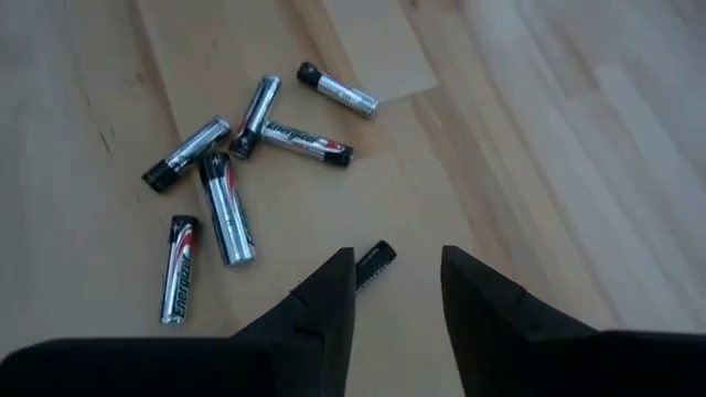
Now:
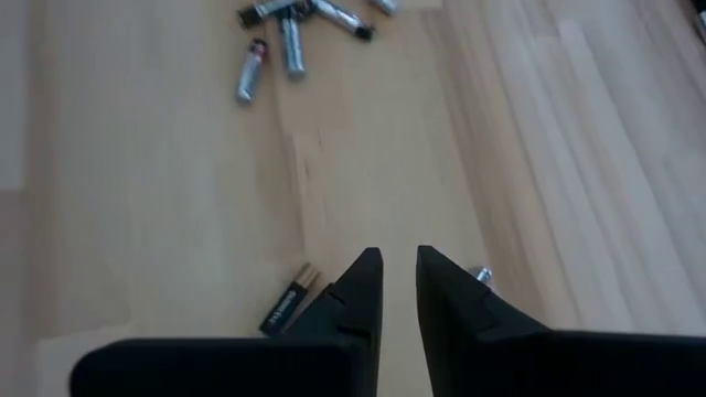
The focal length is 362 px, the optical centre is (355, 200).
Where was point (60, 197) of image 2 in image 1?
out of view
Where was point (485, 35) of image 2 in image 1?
[505, 110]
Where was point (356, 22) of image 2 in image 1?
[324, 146]
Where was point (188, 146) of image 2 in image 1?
out of view
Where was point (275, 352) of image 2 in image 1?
on the gripper
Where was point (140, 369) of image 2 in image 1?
on the gripper
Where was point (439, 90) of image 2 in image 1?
[461, 217]
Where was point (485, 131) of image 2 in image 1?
[539, 263]
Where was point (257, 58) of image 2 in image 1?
[184, 250]
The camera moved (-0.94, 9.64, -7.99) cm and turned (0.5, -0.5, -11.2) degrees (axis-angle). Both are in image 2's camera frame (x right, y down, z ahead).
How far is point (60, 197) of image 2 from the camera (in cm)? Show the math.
In image 1: out of view, so can't triangulate
Estimated depth ≈ 19.0 cm
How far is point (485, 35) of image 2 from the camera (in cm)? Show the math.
In image 1: (505, 110)
Lens distortion: small
With the camera's turn undone = (505, 110) rotated by (-0.5, 0.5, 11.2) degrees = (523, 144)
Parallax in y = 144 - 35 = 109 px
Pixels from centre = 144 - 200 = -56 px
Depth = (focal length * move down - pixels from centre * move ahead) / parallax = (362 * 9.64 - (-56) * (-7.99)) / 109 = (3489.68 - 447.44) / 109 = 3042.24 / 109 = 27.9 cm
